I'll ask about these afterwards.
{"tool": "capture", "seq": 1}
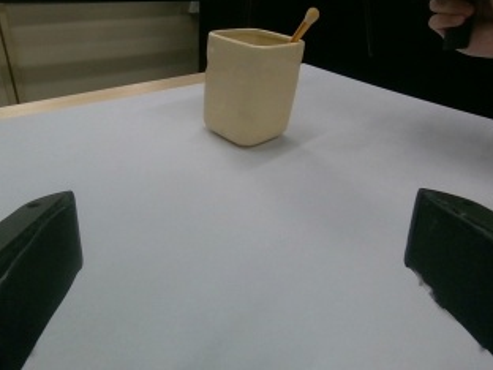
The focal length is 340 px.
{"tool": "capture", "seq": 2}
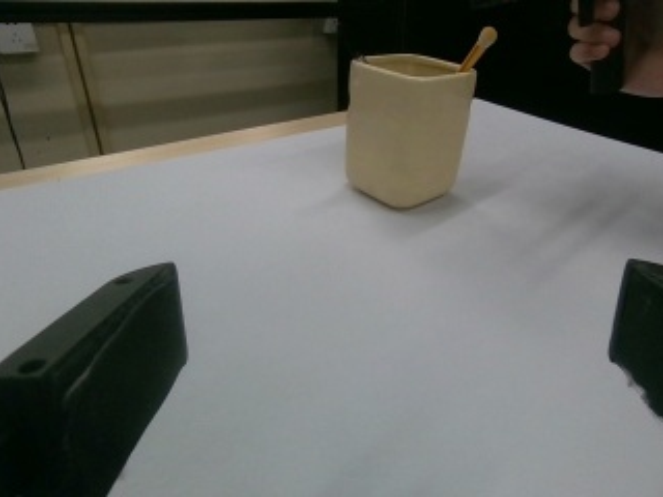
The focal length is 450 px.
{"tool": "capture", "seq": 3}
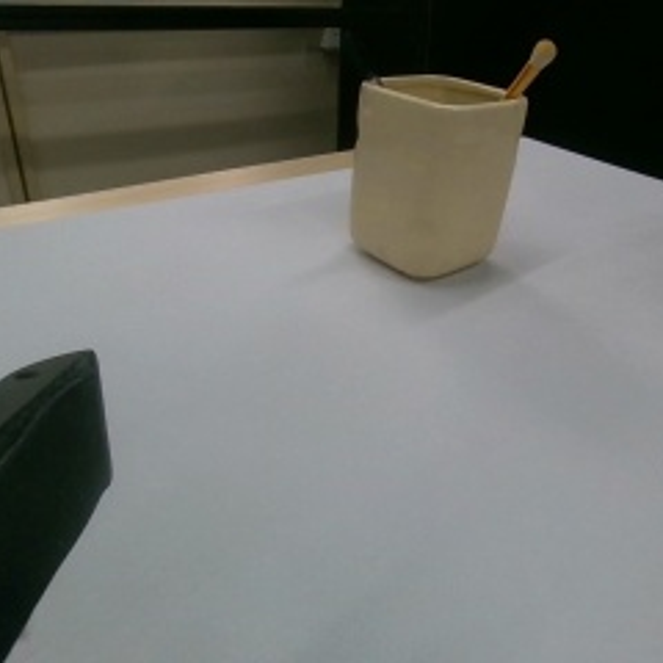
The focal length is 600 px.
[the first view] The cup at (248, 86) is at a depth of 13.3 inches.
